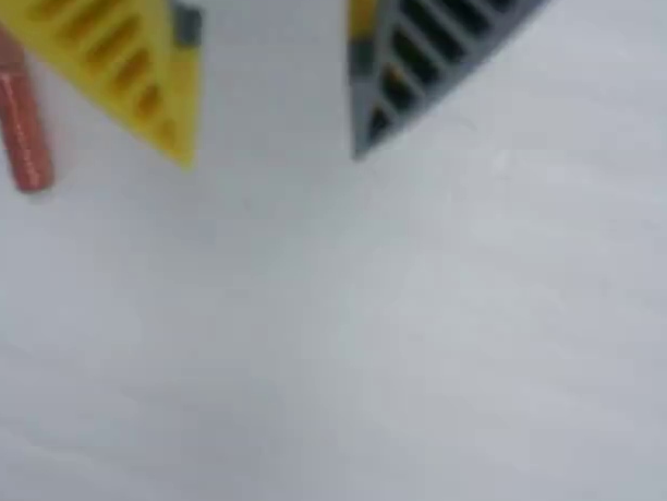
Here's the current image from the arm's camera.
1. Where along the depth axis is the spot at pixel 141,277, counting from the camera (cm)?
20.3 cm
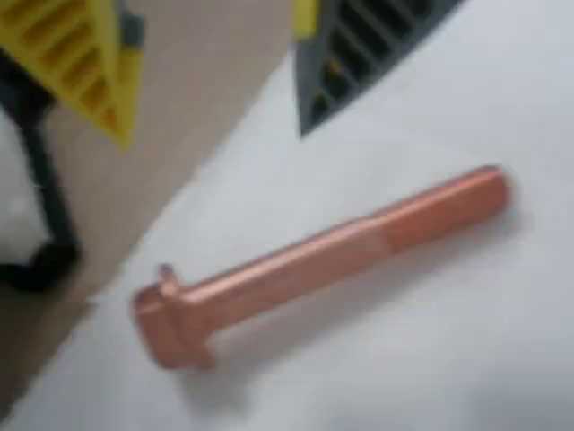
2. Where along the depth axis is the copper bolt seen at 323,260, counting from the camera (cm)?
17.9 cm
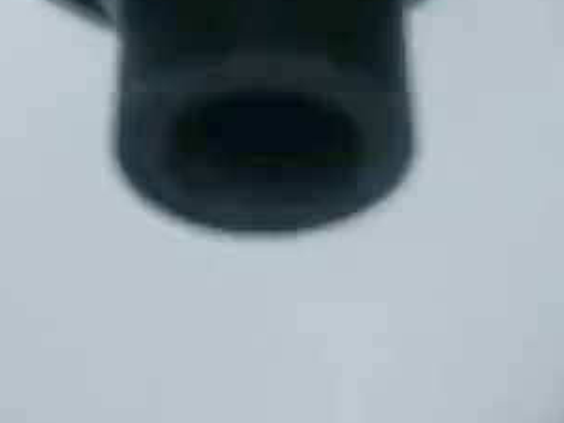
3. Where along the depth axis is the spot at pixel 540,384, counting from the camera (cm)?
28.9 cm
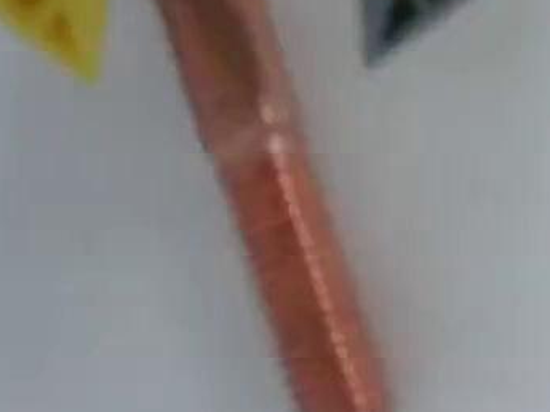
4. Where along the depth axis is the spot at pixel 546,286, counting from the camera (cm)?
15.9 cm
